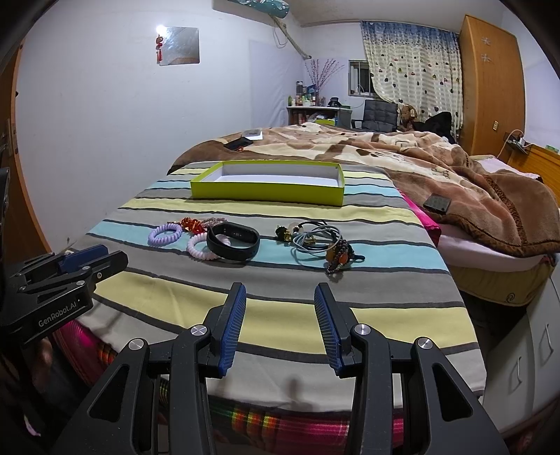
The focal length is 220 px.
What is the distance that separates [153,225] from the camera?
1.019 ft

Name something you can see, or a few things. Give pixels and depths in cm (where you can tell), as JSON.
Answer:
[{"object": "wristband", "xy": [233, 242]}, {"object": "empty lime-green tray", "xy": [268, 184], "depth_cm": 34.6}]

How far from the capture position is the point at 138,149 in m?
1.274

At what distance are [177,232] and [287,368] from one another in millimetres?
229

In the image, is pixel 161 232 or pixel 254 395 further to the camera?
pixel 161 232

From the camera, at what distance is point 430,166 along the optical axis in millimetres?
811

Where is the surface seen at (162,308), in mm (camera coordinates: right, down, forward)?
(-109, 69, 173)

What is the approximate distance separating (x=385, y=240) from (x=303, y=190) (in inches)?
6.01

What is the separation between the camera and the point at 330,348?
0.255 ft

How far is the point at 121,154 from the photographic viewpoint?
117.4cm

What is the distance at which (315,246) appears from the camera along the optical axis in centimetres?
25.0

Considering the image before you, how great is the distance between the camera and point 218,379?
0.122 meters

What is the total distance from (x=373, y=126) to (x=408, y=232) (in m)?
2.522

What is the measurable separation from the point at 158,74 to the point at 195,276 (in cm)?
177.7

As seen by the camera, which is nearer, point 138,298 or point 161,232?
point 138,298

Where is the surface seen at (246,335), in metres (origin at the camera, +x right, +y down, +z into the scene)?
(-0.025, 0.079, 0.155)

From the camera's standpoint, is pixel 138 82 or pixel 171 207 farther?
pixel 138 82

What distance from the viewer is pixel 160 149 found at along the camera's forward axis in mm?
1429
